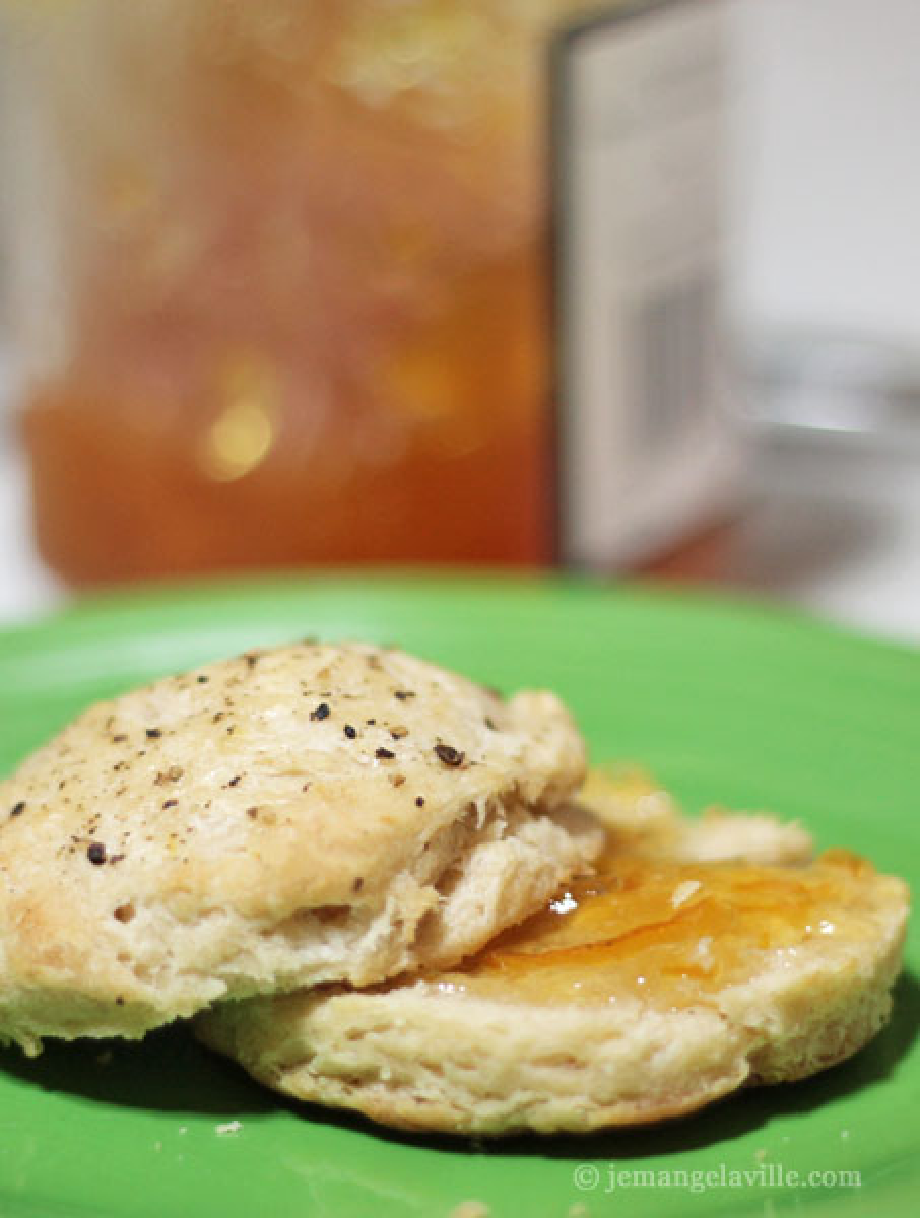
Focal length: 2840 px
Compared to the point at (x=486, y=900), how much farther from the lens is the point at (x=805, y=754)? Roughly is fine.
3 in

How long would a straight line from the point at (x=486, y=900) to the point at (x=238, y=845) be? Roughly is fine.
1 in

depth of the split biscuit at (x=606, y=989)
A) 4 in
B) 2 in
C) 6 in
D) 10 in
D)

Work out how far the point at (x=238, y=845) is from the camera's viewpoint.
A) 20 in
B) 38 in
C) 5 in
D) 10 in
D)

So how far away from us is the point at (x=358, y=865) in this picture?
A) 19 in
B) 36 in
C) 10 in
C)

